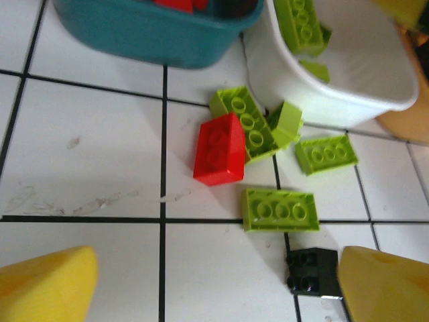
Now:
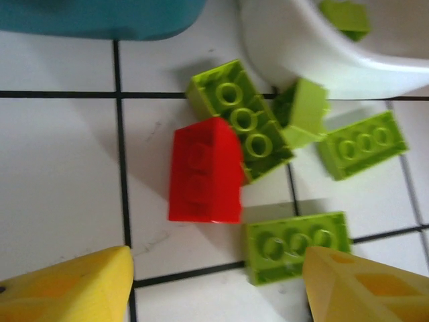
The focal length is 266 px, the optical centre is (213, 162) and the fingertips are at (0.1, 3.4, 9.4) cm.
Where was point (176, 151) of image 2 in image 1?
[201, 136]
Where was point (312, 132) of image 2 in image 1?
[291, 134]
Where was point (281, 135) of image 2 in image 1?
[271, 134]
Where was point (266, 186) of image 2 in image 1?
[259, 169]
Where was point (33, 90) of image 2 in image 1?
[111, 88]
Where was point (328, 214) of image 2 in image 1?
[301, 193]
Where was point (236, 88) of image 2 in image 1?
[244, 102]
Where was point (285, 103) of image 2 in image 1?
[273, 118]
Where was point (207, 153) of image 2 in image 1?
[224, 133]
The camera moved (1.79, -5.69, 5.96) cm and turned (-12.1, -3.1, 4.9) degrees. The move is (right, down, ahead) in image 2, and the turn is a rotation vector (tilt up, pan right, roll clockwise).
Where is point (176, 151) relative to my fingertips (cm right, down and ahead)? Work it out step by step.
Match in image 1: (201, 136)
Lens distortion: small
With the camera's turn undone = (201, 136) rotated by (12.1, 3.1, -4.9) degrees = (210, 78)
Shift in y = 78 − 151 = -73 px
Pixels from centre = 78 − 162 = -84 px
Depth = (focal length × move down − pixels from centre × move ahead) / shift = (266 × (-5.69) − (-84) × 5.96) / (-73) = (-1513.54 − (-500.64)) / (-73) = -1012.9 / (-73) = 13.9 cm
Right of the camera = (x − centre x) × depth / focal length = (176 − 213) × 13.9 / 266 = -1.9 cm
Down from the camera = (y − centre y) × depth / focal length = (151 − 162) × 13.9 / 266 = -0.6 cm
From the fingertips = (right, down, depth) − fingertips = (-1.9, -0.6, 13.9) − (0.1, 3.4, 9.4) = (-2.0, -4.0, 4.5) cm
Between the fingers? no
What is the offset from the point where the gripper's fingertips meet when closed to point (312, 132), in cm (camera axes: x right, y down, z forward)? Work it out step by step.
Match in image 1: (291, 134)
Lens distortion: small
With the camera's turn undone = (291, 134) rotated by (12.1, 3.1, -4.9) degrees = (306, 66)
Shift in y = 66 − 132 = -66 px
Pixels from centre = 66 − 162 = -96 px
Depth = (focal length × move down − pixels from centre × move ahead) / shift = (266 × (-5.69) − (-96) × 5.96) / (-66) = (-1513.54 − (-572.16)) / (-66) = -941.38 / (-66) = 14.3 cm
Right of the camera = (x − centre x) × depth / focal length = (312 − 213) × 14.3 / 266 = 5.3 cm
Down from the camera = (y − centre y) × depth / focal length = (132 − 162) × 14.3 / 266 = -1.6 cm
From the fingertips = (right, down, depth) − fingertips = (5.3, -1.6, 14.3) − (0.1, 3.4, 9.4) = (5.2, -5.0, 4.9) cm
Between the fingers? no
